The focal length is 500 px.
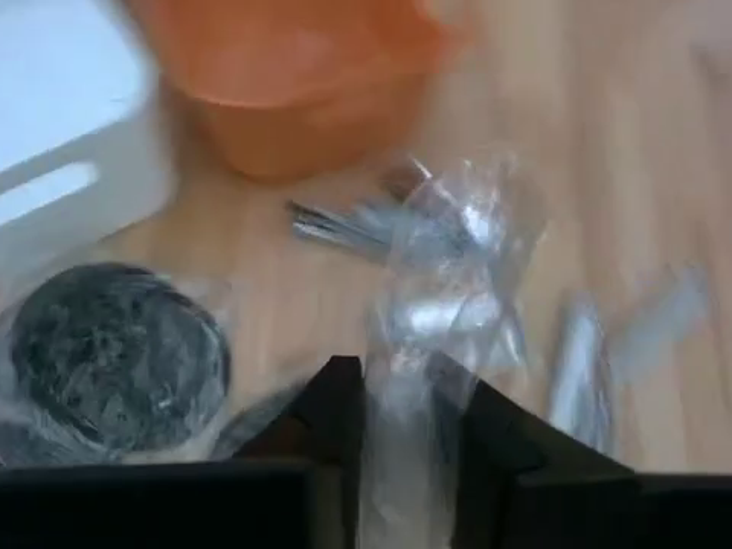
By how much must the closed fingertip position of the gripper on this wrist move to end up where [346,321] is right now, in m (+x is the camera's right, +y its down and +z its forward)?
(-0.015, 0.003, 0.135)

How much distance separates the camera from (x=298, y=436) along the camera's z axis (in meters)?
0.066

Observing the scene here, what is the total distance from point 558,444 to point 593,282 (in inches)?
8.67

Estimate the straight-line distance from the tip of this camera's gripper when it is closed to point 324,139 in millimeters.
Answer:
161

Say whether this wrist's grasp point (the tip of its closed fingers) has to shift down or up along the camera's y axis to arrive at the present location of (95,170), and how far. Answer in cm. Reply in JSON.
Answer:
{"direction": "up", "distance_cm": 6.4}

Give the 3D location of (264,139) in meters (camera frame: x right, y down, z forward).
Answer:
(-0.047, -0.062, 0.227)

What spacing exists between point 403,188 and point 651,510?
24.8 cm

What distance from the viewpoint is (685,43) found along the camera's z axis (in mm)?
340

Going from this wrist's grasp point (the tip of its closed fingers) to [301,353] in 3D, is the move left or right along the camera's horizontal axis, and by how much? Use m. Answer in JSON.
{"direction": "left", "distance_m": 0.037}

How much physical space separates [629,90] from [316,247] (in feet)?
0.744

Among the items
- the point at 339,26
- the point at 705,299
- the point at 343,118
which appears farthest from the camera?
the point at 339,26

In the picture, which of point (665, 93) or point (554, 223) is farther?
point (665, 93)

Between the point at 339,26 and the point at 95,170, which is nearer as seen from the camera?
the point at 95,170

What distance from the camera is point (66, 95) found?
0.903 feet

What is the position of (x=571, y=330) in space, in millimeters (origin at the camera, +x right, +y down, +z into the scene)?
(100, 27, 245)

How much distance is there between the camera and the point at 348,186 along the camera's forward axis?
275 millimetres

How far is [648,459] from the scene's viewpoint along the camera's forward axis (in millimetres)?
232

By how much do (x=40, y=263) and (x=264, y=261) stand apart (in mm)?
110

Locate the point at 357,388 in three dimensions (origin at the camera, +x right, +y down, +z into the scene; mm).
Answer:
(-2, 19, 84)

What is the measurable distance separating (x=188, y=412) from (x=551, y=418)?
16.6cm

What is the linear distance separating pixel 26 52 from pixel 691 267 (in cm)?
40.0

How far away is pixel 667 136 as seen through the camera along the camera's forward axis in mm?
308

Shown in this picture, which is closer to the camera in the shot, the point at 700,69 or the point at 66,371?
the point at 66,371

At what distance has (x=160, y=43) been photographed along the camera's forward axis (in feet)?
0.680

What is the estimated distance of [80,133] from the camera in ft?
0.604

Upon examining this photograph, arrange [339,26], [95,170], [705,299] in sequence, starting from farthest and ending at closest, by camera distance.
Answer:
[339,26], [705,299], [95,170]

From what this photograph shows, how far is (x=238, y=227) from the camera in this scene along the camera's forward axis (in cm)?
25.8
